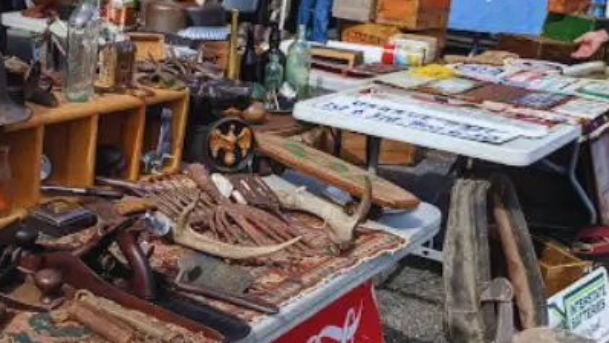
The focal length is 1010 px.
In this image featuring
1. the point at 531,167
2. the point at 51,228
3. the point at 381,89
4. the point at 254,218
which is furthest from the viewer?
the point at 531,167

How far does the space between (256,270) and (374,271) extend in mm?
412

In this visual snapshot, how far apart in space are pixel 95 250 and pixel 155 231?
41cm

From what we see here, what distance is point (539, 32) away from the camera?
459 inches

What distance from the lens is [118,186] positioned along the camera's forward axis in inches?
133

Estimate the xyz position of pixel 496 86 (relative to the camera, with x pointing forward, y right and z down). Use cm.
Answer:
(555, 101, -45)

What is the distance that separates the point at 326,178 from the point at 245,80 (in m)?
1.38

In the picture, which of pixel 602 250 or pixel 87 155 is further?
pixel 602 250

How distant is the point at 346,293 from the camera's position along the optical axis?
10.3 feet

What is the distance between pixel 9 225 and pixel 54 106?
0.74 meters

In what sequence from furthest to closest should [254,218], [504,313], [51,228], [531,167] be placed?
[531,167] → [504,313] → [254,218] → [51,228]

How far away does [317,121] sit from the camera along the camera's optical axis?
439cm

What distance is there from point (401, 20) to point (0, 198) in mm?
5687

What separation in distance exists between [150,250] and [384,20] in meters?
5.82

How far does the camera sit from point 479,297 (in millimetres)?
4266

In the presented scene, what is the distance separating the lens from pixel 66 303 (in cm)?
250

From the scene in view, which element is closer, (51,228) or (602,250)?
(51,228)

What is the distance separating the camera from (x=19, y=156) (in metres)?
3.07

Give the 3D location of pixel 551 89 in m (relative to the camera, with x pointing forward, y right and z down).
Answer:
(5.66, 1.33, -0.44)

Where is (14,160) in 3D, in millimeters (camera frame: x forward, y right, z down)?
(3067, -894, -37)

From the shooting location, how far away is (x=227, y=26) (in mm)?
6969

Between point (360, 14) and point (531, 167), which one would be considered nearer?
point (531, 167)

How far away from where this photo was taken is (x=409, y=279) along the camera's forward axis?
220 inches
